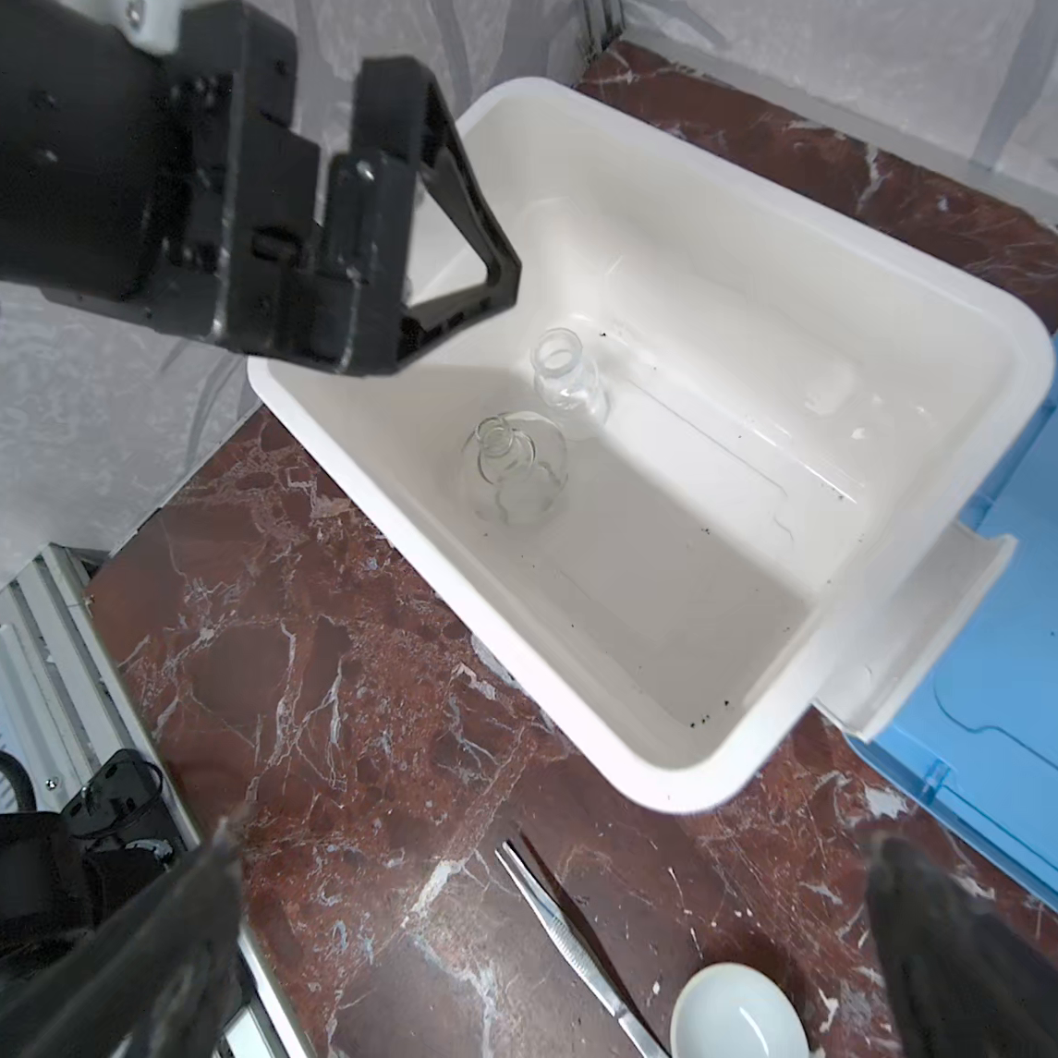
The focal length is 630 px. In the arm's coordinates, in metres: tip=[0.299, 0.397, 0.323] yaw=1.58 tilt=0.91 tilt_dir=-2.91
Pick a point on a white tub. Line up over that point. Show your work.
White tub: at (823, 378)
Where the gripper would land: (685, 817)
Gap right in the picture ≈ 0.103 m
Gap up in the picture ≈ 0.210 m
Picture right, in the arm's axes = (cos(yaw), sin(yaw)) = (cos(1.58), sin(1.58)) = (-0.009, 1.000)
Picture up, in the arm's axes = (-sin(yaw), cos(yaw)) = (-1.000, -0.009)
Move = gap right * picture right + gap up * picture up = 0.103 * (-0.009, 1.000) + 0.210 * (-1.000, -0.009) = (-0.211, 0.101) m
Goal = tip + move = (0.299, 0.397) + (-0.211, 0.101) = (0.088, 0.498) m
Distance to move = sqrt((-0.211)^2 + 0.101^2) = 0.234 m
Lined up to begin with (within 0.02 m)? 0.234 >= 0.02, so no
